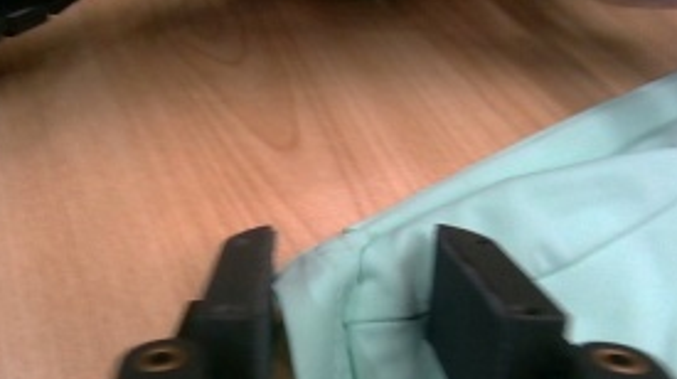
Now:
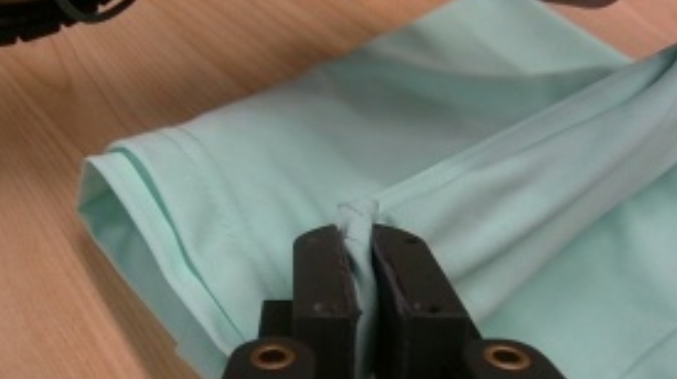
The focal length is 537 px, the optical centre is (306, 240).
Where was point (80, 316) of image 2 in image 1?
out of view
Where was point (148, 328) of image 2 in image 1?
out of view
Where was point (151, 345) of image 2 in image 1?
out of view
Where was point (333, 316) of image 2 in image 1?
on the gripper
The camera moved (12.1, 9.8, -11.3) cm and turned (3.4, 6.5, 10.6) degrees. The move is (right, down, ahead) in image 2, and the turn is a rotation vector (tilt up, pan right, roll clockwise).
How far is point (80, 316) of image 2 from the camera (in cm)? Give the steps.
Same point in image 1: out of view, so can't triangulate
Depth by eye ≈ 15.8 cm
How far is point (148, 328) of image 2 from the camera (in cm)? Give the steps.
Same point in image 1: out of view, so can't triangulate
Depth by eye ≈ 15.4 cm
